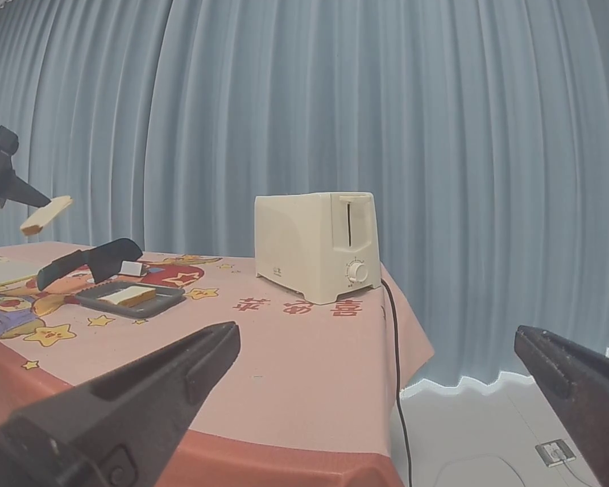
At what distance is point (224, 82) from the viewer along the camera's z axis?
125.5 cm

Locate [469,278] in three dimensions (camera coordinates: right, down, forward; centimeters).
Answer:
(67.4, 17.0, 113.0)

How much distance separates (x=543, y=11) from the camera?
0.81m

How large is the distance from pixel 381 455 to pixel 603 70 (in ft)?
5.57

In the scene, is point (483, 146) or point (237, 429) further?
point (483, 146)

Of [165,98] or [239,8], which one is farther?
[165,98]

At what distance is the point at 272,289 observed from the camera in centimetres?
52.2

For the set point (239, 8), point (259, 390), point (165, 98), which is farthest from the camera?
point (165, 98)

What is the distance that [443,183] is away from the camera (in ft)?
3.59

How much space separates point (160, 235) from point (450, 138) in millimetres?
1388

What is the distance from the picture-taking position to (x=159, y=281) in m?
0.57

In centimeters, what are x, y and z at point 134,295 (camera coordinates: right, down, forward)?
(-25.3, 8.3, 43.5)

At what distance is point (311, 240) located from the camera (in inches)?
16.91

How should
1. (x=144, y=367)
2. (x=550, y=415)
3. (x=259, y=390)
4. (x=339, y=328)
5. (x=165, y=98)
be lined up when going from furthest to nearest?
1. (x=165, y=98)
2. (x=550, y=415)
3. (x=339, y=328)
4. (x=259, y=390)
5. (x=144, y=367)

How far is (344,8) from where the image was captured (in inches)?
42.35

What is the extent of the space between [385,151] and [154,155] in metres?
1.08

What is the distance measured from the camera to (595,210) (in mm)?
914

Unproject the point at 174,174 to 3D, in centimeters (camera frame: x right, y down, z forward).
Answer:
(-63.8, -30.7, 140.5)

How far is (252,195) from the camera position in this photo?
4.225ft

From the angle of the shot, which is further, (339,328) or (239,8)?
(239,8)

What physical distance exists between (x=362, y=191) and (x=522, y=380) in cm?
116.7

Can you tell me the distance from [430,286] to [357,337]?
0.96 meters

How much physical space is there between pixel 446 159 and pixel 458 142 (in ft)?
0.29
